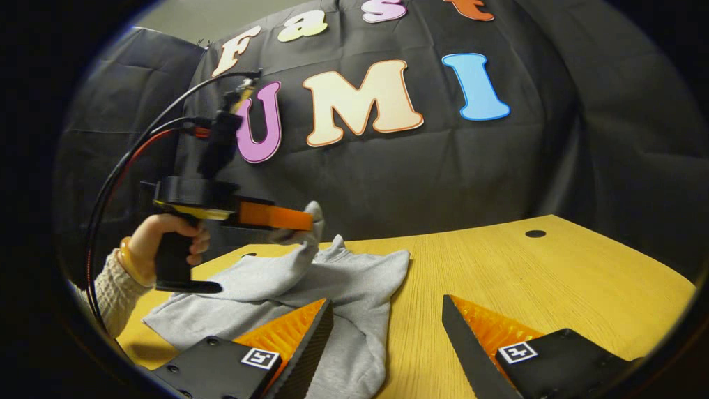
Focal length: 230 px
Is a yellow wooden table visible? yes
Any soft grey cloth sweatshirt in view? yes
For the point at 505,86 and the point at 376,357, which is farther from the camera? Tell me briefly. It would be the point at 505,86.
